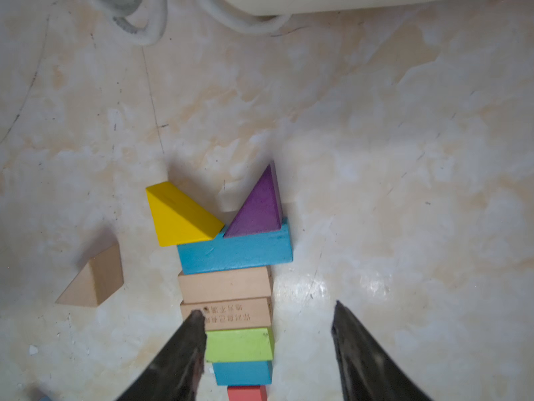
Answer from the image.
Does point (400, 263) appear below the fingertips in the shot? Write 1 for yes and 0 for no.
0
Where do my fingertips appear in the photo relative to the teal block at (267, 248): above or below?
below
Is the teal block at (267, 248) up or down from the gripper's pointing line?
down
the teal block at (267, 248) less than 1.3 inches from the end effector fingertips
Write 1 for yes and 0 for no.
0
